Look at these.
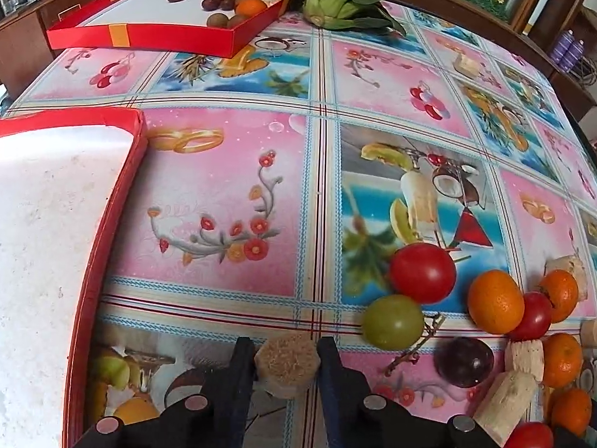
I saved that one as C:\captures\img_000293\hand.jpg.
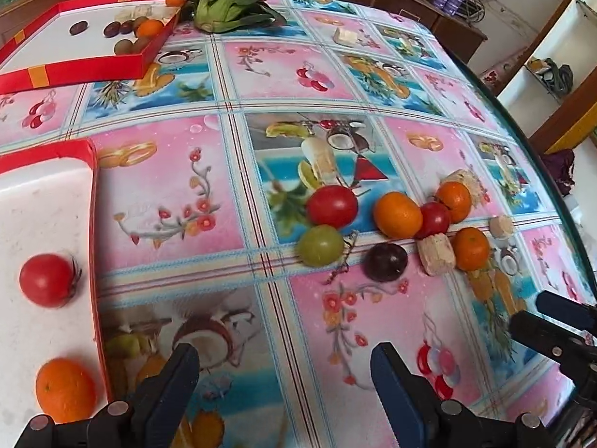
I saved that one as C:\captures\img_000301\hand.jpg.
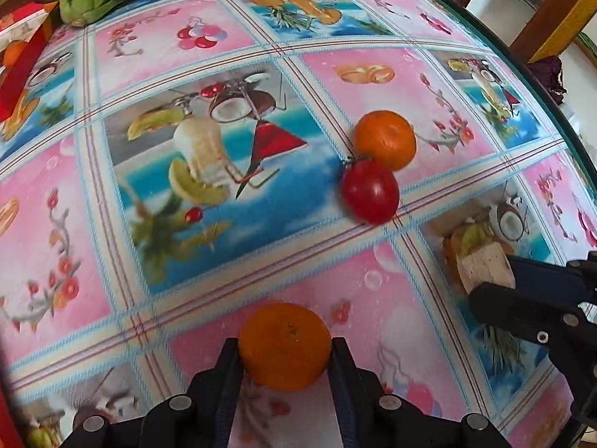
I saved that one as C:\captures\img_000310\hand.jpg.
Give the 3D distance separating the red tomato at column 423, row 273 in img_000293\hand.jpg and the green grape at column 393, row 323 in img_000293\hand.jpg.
roughly 26 millimeters
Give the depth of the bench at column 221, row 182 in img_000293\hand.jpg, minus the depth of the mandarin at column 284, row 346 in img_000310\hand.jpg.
57 millimeters
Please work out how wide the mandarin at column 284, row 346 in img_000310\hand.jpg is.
roughly 34 millimeters
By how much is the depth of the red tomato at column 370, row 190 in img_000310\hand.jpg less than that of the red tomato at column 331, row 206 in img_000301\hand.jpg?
48 millimeters
